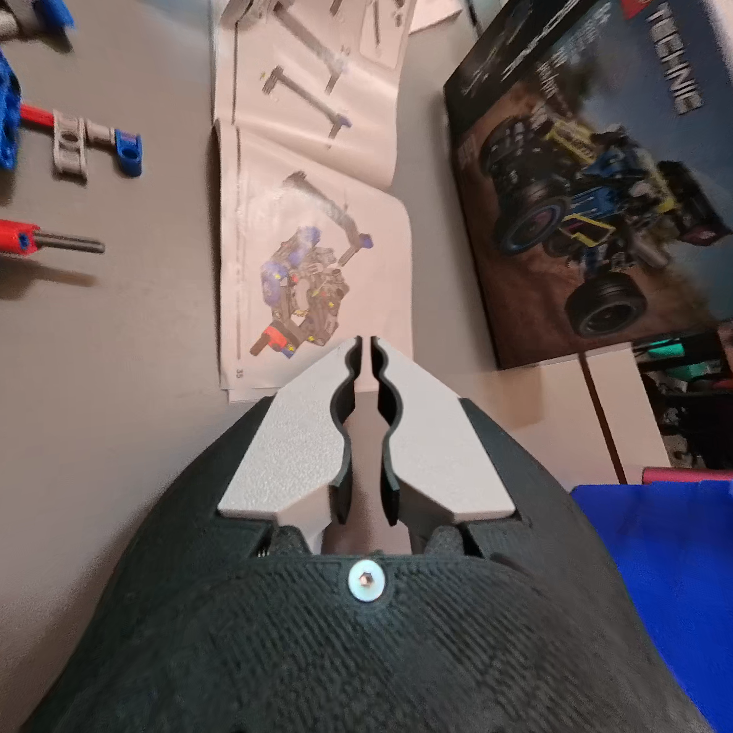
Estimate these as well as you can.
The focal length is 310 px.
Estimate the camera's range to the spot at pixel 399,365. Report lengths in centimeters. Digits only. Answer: 11
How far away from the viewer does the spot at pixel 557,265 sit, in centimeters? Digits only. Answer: 20
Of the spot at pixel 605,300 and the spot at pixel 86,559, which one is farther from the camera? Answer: spot at pixel 605,300
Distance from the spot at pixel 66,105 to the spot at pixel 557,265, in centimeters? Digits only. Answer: 25
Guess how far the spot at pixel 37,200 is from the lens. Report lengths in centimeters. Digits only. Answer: 11
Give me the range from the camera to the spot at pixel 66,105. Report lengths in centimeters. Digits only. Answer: 11
